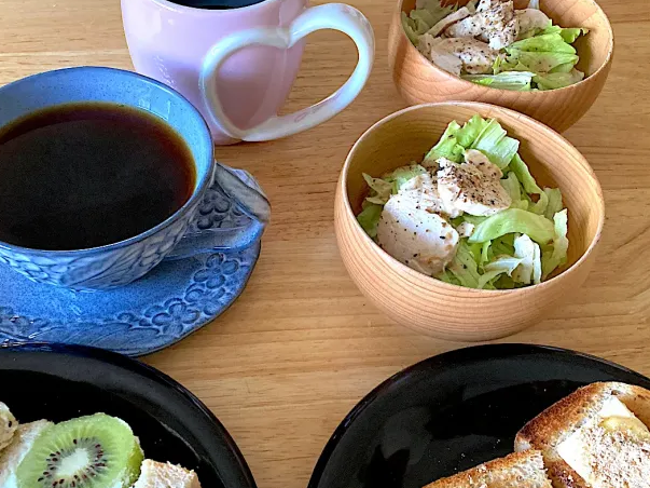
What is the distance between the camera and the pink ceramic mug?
44.4 centimetres

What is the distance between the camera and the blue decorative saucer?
43.9 centimetres

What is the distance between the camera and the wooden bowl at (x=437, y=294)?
41.4 centimetres

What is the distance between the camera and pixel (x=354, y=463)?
40.0 centimetres

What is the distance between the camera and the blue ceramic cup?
40.0 centimetres

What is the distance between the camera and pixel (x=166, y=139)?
44.3 centimetres

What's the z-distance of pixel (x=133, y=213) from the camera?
43.0 centimetres

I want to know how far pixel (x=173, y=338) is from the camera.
43.4 centimetres

